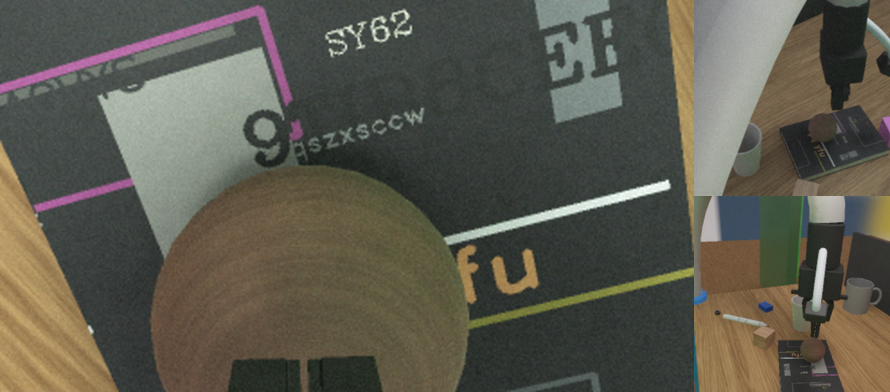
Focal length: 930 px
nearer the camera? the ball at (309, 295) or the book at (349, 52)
In the depth comparison of the ball at (309, 295) and the book at (349, 52), the closer one is the ball.

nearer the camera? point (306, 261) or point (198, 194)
In the depth comparison of point (306, 261) and point (198, 194), the closer one is point (306, 261).

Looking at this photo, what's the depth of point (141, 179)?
The camera is separated from point (141, 179) by 19 cm.

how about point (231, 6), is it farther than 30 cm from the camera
no

